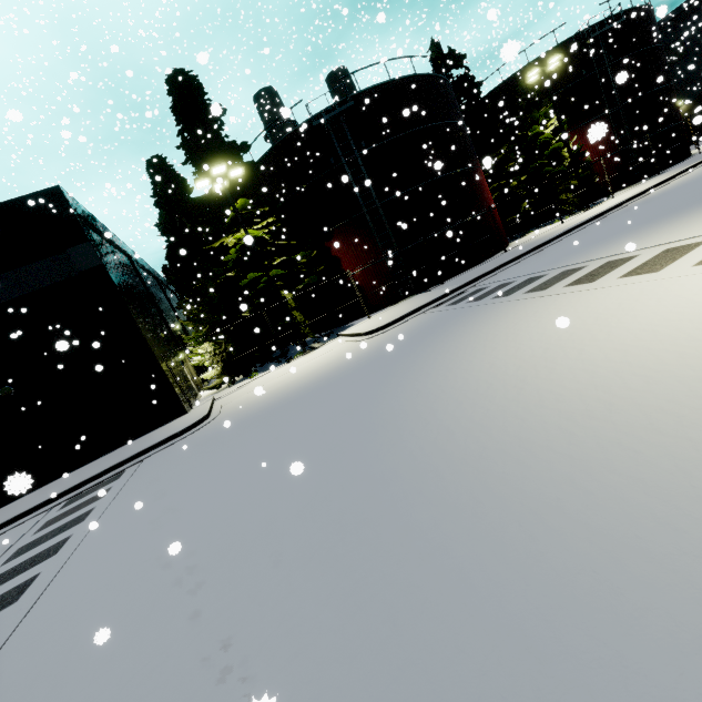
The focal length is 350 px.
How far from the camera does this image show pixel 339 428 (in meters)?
6.87

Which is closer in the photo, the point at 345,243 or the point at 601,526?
the point at 601,526

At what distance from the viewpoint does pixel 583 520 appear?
275cm

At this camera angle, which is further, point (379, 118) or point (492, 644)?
point (379, 118)

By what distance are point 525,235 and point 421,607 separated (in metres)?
30.8

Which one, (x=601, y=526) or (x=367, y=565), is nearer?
(x=601, y=526)

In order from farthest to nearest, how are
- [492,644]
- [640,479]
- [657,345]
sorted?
1. [657,345]
2. [640,479]
3. [492,644]

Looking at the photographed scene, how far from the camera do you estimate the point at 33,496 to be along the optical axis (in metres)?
13.6

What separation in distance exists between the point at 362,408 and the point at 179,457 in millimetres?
6381

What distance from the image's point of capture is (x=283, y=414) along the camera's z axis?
32.1ft

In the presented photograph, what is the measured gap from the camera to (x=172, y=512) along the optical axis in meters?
6.58

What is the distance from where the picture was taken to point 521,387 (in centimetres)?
518

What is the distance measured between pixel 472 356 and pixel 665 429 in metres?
4.21

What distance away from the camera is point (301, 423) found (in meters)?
8.29

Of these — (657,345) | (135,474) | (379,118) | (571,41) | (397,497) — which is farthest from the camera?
(571,41)

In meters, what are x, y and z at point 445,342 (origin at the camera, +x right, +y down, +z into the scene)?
(2.50, -0.23, 9.43)

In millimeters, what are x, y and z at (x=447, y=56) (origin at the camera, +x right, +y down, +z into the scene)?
(7488, -22907, 27615)

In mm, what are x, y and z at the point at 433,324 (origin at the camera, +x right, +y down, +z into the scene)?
(2848, -923, 12335)

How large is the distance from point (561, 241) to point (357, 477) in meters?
17.9

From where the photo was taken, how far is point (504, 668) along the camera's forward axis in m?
2.07

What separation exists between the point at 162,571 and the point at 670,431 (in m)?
6.07

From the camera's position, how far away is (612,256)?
10213 millimetres

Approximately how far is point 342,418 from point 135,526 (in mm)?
4424
